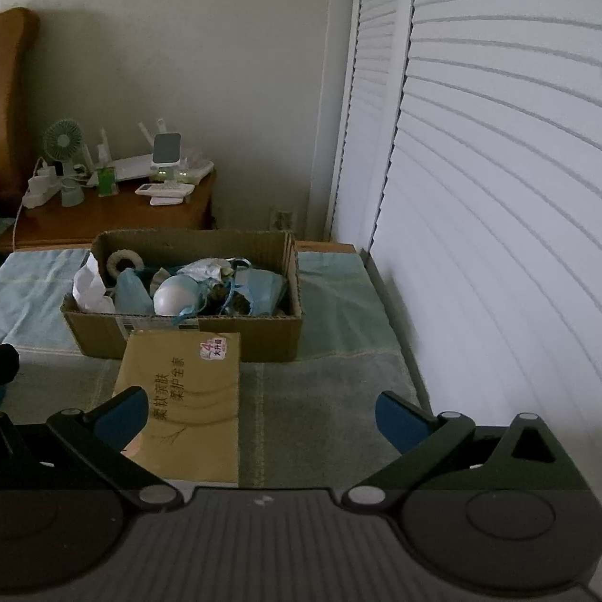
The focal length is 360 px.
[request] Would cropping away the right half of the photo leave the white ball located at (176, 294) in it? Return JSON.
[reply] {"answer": "yes"}
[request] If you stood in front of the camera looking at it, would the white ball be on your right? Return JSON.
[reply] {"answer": "yes"}
